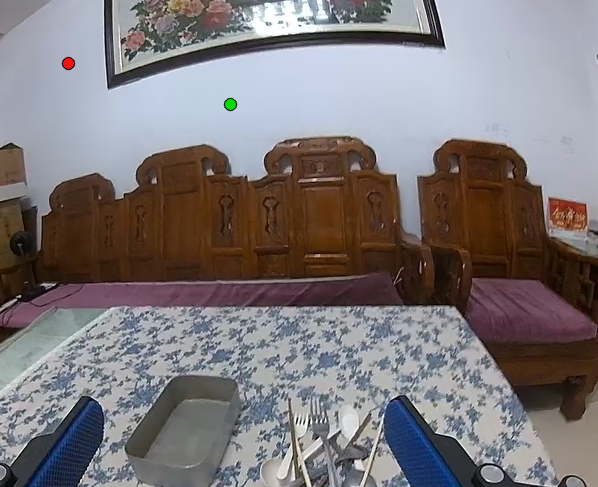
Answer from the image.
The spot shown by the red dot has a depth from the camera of 1.63 m.
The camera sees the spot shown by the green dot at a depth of 1.62 m.
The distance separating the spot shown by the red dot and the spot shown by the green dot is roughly 1.20 m.
